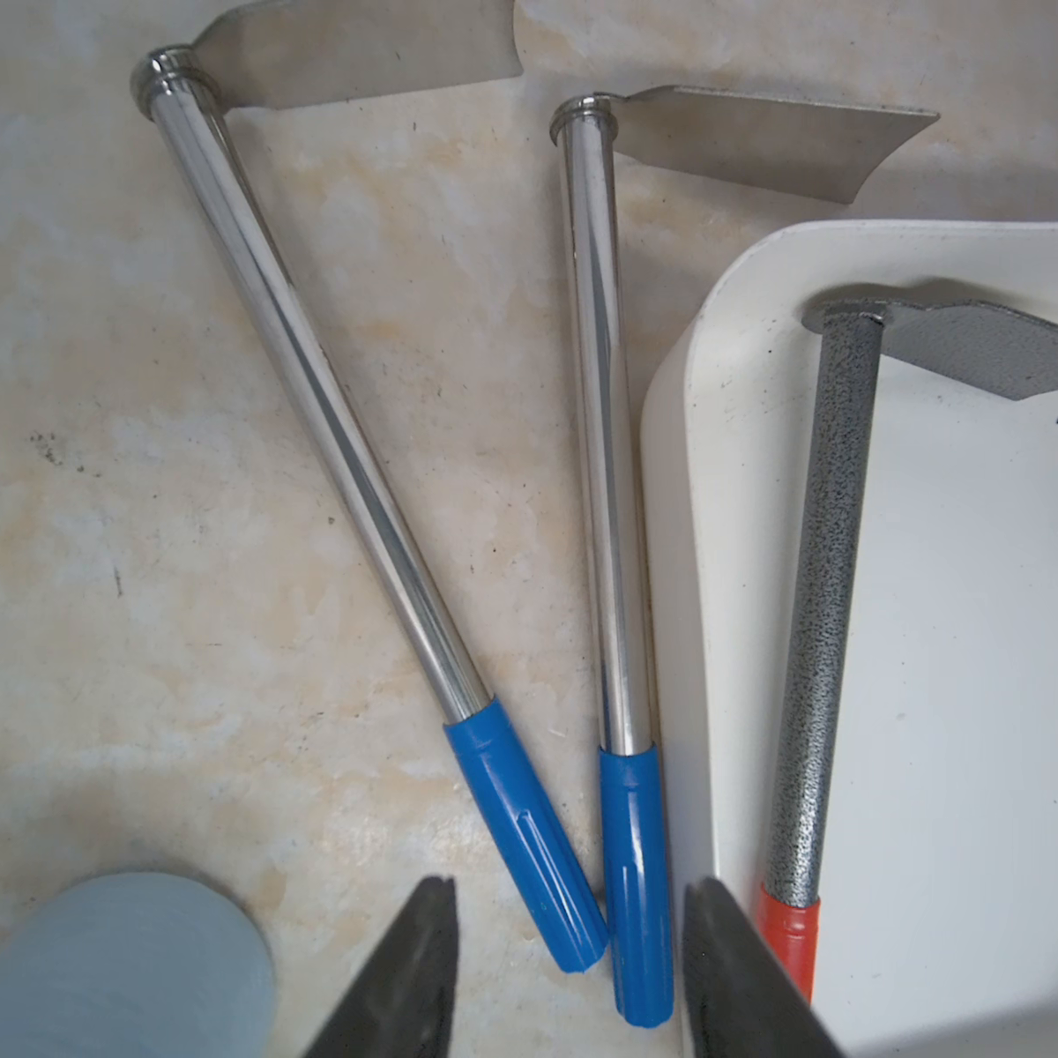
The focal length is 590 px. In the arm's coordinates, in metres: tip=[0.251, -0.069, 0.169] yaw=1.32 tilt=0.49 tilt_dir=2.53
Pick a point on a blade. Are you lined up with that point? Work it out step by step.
Blade: pixel (283, 53)
Where the gripper would land: (479, 677)
Offset right in the picture ≈ -0.067 m
Offset up in the picture ≈ 0.211 m
Picture right, in the arm's axes = (cos(yaw), sin(yaw)) = (cos(1.32), sin(1.32)) = (0.248, 0.969)
Picture up, in the arm's axes = (-sin(yaw), cos(yaw)) = (-0.969, 0.248)
Move = offset right × picture right + offset up × picture up = -0.067 × (0.248, 0.969) + 0.211 × (-0.969, 0.248) = (-0.221, -0.013) m
Target = tip + move = (0.251, -0.069) + (-0.221, -0.013) = (0.030, -0.082) m
Length of the move = √((-0.221)² + (-0.013)²) = 0.221 m
Lined up (within 0.02 m)? 0.221 ≥ 0.02, so no
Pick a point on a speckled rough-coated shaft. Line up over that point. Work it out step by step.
Speckled rough-coated shaft: pixel (853, 328)
Where the gripper would land: (479, 677)
Offset right in the picture ≈ 0.137 m
Offset up in the picture ≈ 0.124 m
Picture right, in the arm's axes = (cos(yaw), sin(yaw)) = (cos(1.32), sin(1.32)) = (0.248, 0.969)
Picture up, in the arm's axes = (-sin(yaw), cos(yaw)) = (-0.969, 0.248)
Move = offset right × picture right + offset up × picture up = 0.137 × (0.248, 0.969) + 0.124 × (-0.969, 0.248) = (-0.086, 0.164) m
Target = tip + move = (0.251, -0.069) + (-0.086, 0.164) = (0.165, 0.095) m
Length of the move = √((-0.086)² + 0.164²) = 0.185 m
Lined up before the move (within 0.02 m)? 0.185 ≥ 0.02, so no
